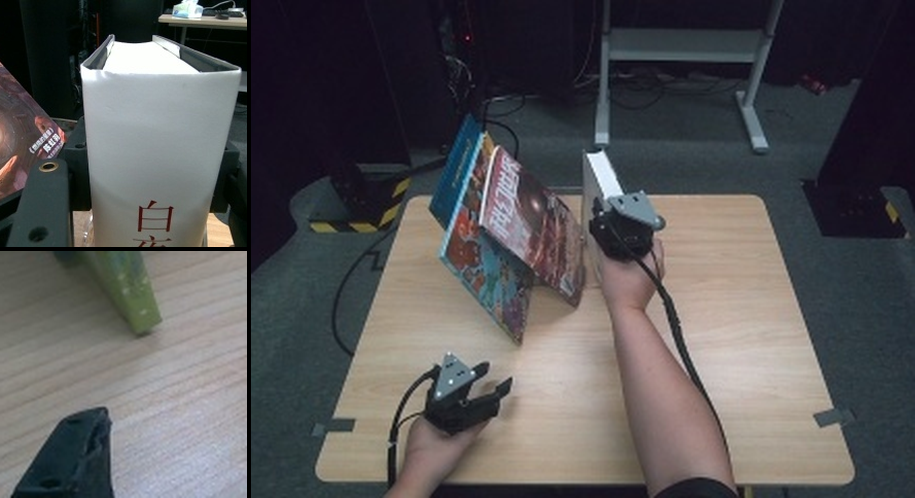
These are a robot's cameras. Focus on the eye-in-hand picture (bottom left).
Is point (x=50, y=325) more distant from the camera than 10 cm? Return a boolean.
true

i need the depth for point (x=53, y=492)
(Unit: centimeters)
around 6.9 cm

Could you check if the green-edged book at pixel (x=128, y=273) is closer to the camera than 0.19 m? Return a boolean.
true

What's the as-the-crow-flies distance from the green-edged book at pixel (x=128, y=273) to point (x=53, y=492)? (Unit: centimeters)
around 8.9 cm

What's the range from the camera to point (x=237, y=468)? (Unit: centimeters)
around 13.0 cm

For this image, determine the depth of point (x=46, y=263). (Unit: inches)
around 7.9 in

